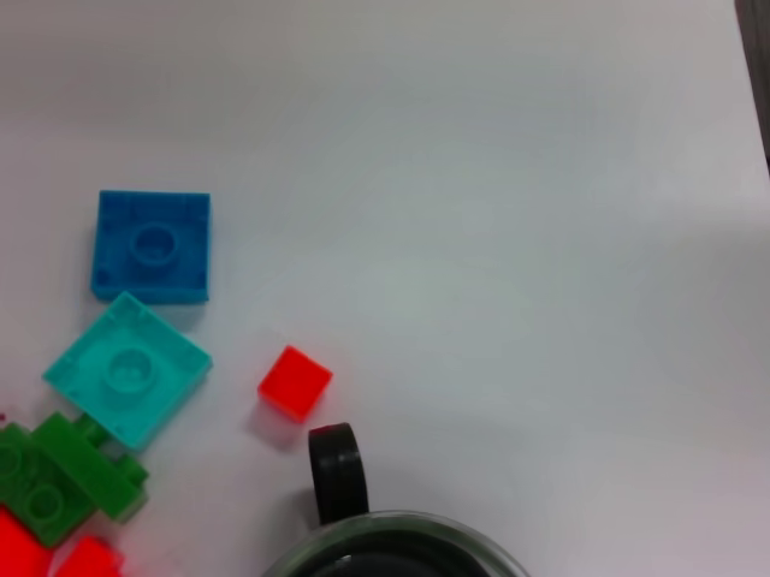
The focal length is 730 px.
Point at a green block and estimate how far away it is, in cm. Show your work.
Pixel: (111, 483)
Opposite edges: (50, 416), (139, 508)
Span in pixels = √((139 - 50)² + (508 - 416)²) = 128 px
True span ≈ 3.3 cm
Distance from the camera = focal length · true span / span in pixels = 730 · 3.3 / 128 = 18.8 cm
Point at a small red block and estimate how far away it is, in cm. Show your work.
Pixel: (295, 381)
Opposite edges: (278, 407), (310, 359)
Span in pixels = √((310 - 278)² + (407 - 359)²) = 58 px
True span ≈ 1.6 cm
Distance from the camera = focal length · true span / span in pixels = 730 · 1.6 / 58 = 20.1 cm
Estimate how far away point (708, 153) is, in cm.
26.0
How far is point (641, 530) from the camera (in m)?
0.21
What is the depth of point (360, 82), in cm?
25.4
